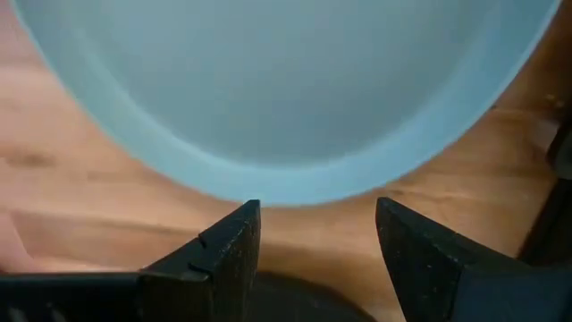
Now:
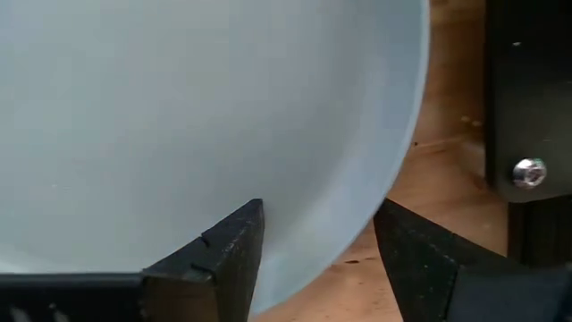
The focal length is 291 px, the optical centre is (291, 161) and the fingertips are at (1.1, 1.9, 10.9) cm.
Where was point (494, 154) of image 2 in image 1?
[565, 135]
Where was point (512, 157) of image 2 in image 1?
out of view
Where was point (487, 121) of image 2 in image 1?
[569, 103]
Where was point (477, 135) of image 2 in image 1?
[556, 115]
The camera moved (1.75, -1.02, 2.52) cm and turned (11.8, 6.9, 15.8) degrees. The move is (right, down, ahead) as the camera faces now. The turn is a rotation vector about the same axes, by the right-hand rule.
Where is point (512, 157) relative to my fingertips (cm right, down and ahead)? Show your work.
Match in image 1: out of view, so can't triangulate
Depth by eye ~ 9.8 cm
Right of the camera = (x - centre x) * depth / focal length = (512 - 291) * 9.8 / 291 = 7.4 cm
Down from the camera = (y - centre y) * depth / focal length = (157 - 161) * 9.8 / 291 = -0.1 cm
From the fingertips = (right, down, depth) - fingertips = (7.4, -0.1, 9.8) - (1.1, 1.9, 10.9) = (6.3, -2.0, -1.1) cm
Between the fingers? no
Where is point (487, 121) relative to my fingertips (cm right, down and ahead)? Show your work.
Match in image 1: (569, 103)
Lens distortion: small, but the shift is too small to rely on once the turn is undone
Depth by eye ~ 9.6 cm
Right of the camera = (x - centre x) * depth / focal length = (487 - 291) * 9.6 / 291 = 6.5 cm
Down from the camera = (y - centre y) * depth / focal length = (121 - 161) * 9.6 / 291 = -1.3 cm
From the fingertips = (right, down, depth) - fingertips = (6.5, -1.3, 9.6) - (1.1, 1.9, 10.9) = (5.4, -3.2, -1.3) cm
Between the fingers? no
